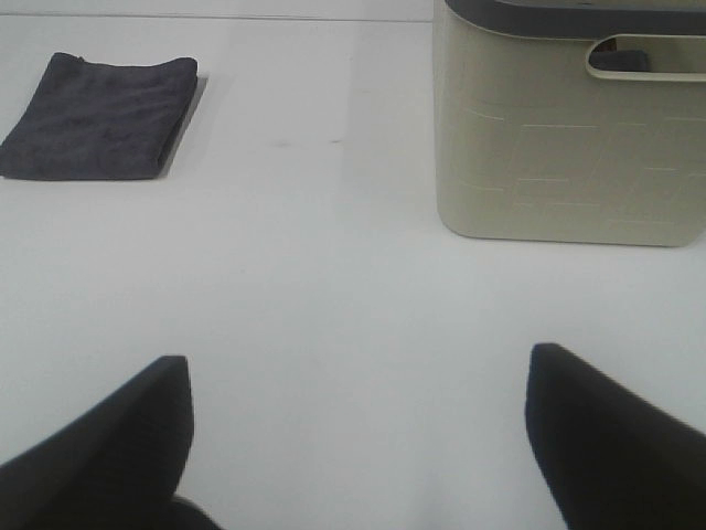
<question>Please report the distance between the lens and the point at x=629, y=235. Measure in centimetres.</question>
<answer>approximately 44.1 cm</answer>
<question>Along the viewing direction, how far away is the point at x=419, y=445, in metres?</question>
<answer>approximately 0.356 m</answer>
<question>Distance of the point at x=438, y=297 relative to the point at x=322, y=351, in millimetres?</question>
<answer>approximately 99 mm</answer>
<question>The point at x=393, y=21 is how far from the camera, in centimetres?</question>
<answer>approximately 66.9 cm</answer>
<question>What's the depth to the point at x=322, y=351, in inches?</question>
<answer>approximately 15.7 in</answer>
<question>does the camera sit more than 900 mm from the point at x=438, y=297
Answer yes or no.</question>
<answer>no</answer>
